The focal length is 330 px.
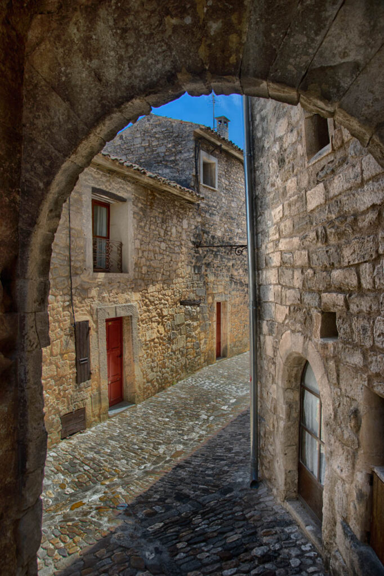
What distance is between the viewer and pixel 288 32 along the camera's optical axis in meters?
1.40

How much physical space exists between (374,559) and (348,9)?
289cm

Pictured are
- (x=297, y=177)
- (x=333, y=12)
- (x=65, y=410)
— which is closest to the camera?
(x=333, y=12)

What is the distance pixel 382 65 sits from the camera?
129 centimetres

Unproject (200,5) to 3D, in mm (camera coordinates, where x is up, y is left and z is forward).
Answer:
(1253, -36, 1483)

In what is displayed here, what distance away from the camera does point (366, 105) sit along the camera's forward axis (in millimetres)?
1324

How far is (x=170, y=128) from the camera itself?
33.8ft

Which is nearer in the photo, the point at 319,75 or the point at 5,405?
the point at 319,75

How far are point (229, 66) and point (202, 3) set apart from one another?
0.94 feet

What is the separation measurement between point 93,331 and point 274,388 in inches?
150

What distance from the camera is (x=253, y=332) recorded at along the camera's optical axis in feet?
14.0

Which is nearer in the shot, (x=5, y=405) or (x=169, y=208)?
(x=5, y=405)

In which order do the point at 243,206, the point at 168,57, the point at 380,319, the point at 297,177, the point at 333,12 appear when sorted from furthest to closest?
the point at 243,206
the point at 297,177
the point at 380,319
the point at 168,57
the point at 333,12

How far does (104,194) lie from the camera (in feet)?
22.2

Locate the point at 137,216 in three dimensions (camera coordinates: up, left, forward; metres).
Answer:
(1.63, 1.25, 7.64)

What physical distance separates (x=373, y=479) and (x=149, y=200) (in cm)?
712

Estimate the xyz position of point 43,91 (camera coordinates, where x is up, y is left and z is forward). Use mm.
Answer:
(1026, 779, 1749)

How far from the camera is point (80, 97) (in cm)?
173

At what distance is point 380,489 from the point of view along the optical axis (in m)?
2.02

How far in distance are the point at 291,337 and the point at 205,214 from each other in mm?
7777

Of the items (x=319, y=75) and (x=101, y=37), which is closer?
(x=319, y=75)

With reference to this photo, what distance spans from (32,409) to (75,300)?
170 inches

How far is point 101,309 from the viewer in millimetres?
6531
